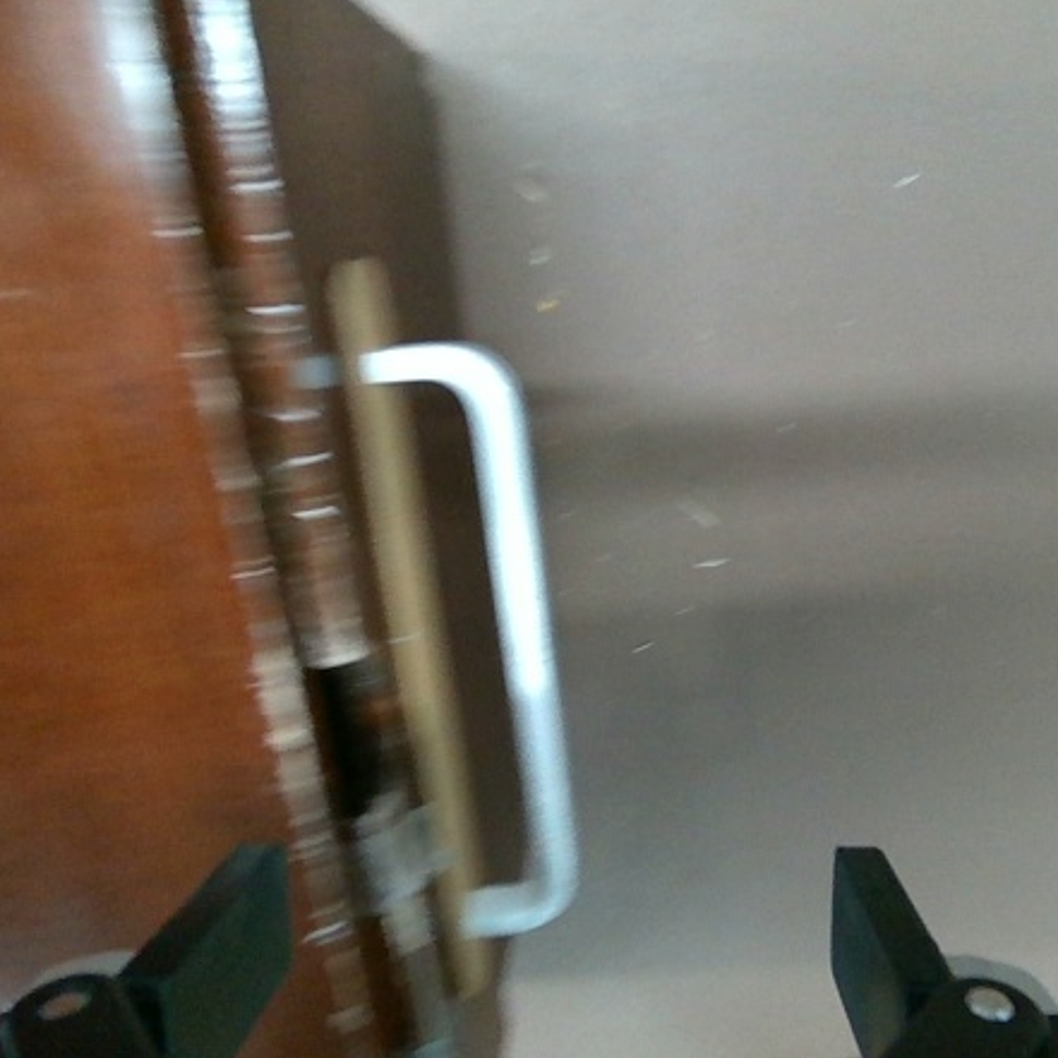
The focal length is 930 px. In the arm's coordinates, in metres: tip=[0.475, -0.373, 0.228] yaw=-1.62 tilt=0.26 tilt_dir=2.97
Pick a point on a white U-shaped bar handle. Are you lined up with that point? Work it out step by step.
White U-shaped bar handle: pixel (519, 644)
Spot straight below the gripper: (608, 490)
Gap right in the picture ≈ -0.017 m
Gap up in the picture ≈ 0.008 m (measured parallel to the ground, though from here the point appears below the landing spot)
Picture right, in the arm's axes = (cos(yaw), sin(yaw)) = (cos(-1.62), sin(-1.62)) = (-0.049, -0.999)
Picture up, in the arm's axes = (-sin(yaw), cos(yaw)) = (0.999, -0.049)
Move = gap right · picture right + gap up · picture up = -0.017 · (-0.049, -0.999) + 0.008 · (0.999, -0.049) = (0.009, 0.017) m
Goal = tip + move = (0.475, -0.373) + (0.009, 0.017) = (0.484, -0.356) m
Distance to move = √(0.009² + 0.017²) = 0.019 m
Lined up (within 0.02 m)? 0.019 < 0.02, so yes
